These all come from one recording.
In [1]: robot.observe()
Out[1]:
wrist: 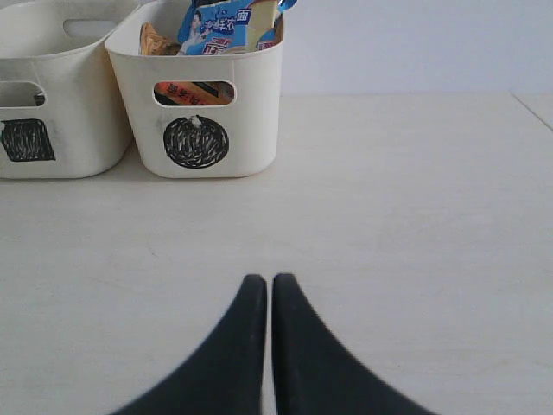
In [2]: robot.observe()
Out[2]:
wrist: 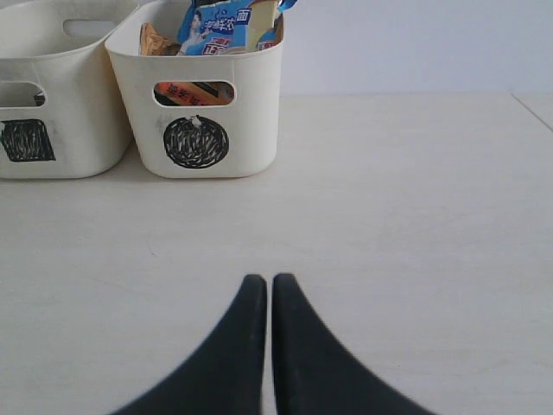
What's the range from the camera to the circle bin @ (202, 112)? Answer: 0.42 m.
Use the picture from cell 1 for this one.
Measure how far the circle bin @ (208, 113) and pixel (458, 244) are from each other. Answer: 0.26 m.
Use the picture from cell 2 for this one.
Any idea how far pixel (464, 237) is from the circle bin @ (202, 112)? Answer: 0.27 m.
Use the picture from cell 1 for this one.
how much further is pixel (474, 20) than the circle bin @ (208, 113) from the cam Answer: 0.17 m.
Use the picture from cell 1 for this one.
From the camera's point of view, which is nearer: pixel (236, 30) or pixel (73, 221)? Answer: Pixel (73, 221).
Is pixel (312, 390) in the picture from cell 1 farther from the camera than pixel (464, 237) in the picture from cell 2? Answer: No.
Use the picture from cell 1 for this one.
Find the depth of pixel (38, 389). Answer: 0.28 m.
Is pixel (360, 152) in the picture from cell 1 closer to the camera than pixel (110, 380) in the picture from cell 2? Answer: No.
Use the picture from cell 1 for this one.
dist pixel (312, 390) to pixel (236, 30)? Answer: 0.48 m.
